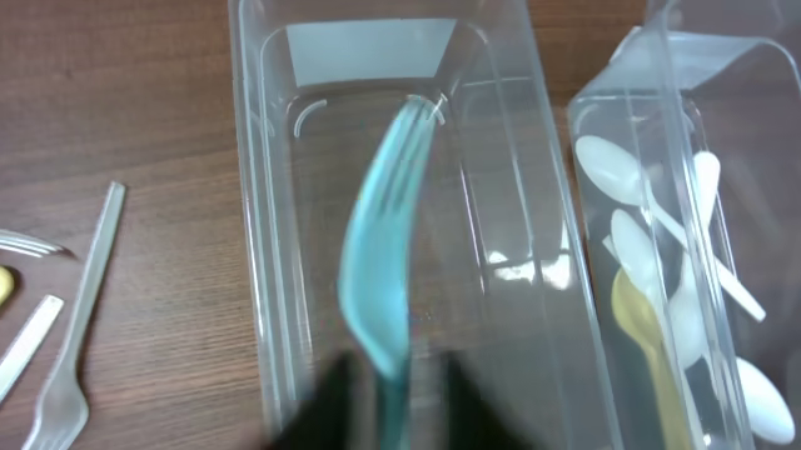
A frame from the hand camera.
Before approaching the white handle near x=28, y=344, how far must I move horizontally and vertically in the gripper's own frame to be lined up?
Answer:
20.3 centimetres left, 8.2 centimetres down.
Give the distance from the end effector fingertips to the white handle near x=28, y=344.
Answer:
23.9 centimetres.
